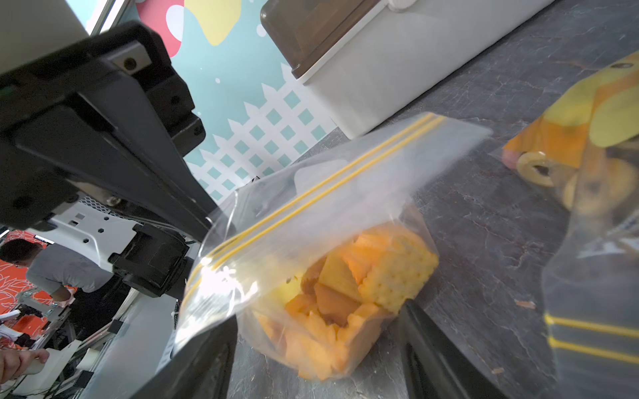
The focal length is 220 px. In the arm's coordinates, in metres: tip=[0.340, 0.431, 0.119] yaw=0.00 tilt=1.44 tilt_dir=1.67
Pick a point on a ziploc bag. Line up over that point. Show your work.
Ziploc bag: pixel (544, 160)
Going straight down, the gripper lands at: (415, 389)
Error right in the image ~ 0.135 m
Error up in the image ~ 0.083 m
Image right, in the arm's axes = (cos(yaw), sin(yaw)) = (cos(0.00), sin(0.00)) = (1.000, 0.000)
Image up, in the arm's axes = (-sin(yaw), cos(yaw)) = (0.000, 1.000)
Move = error right * image right + error up * image up = 0.135 * (1.000, 0.000) + 0.083 * (0.000, 1.000) = (0.135, 0.083) m
New position = tip + move = (0.340, 0.431) + (0.135, 0.083) = (0.475, 0.514) m
Distance to move = sqrt(0.135**2 + 0.083**2) = 0.158 m
Lined up before the move (within 0.02 m)? 0.158 >= 0.02, so no
